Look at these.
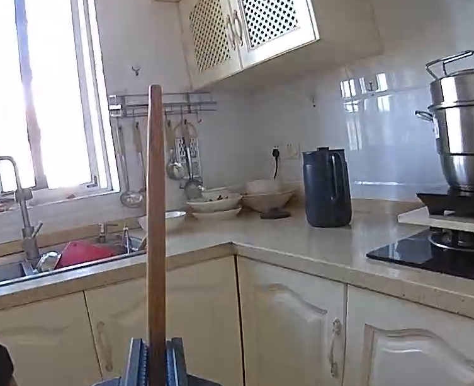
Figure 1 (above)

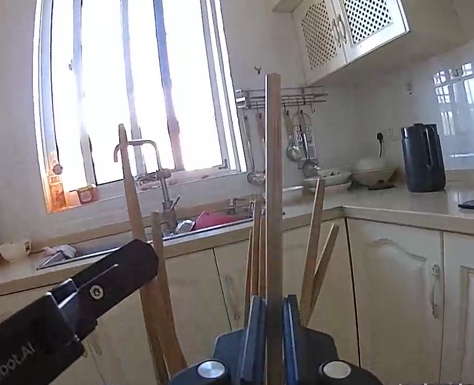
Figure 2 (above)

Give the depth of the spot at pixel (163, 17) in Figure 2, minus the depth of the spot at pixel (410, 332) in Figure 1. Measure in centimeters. 90.1 cm
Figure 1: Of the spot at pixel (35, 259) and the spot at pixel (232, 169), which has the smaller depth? the spot at pixel (35, 259)
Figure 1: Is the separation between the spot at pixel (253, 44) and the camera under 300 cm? yes
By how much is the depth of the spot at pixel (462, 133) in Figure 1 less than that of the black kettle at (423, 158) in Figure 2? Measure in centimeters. 26.5 cm
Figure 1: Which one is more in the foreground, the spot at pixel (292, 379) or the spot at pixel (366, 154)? the spot at pixel (292, 379)
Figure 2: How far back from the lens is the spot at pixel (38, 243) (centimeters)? 125.3 cm
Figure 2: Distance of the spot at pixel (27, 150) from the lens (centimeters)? 127.0 cm
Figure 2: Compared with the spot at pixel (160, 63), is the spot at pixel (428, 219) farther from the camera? no
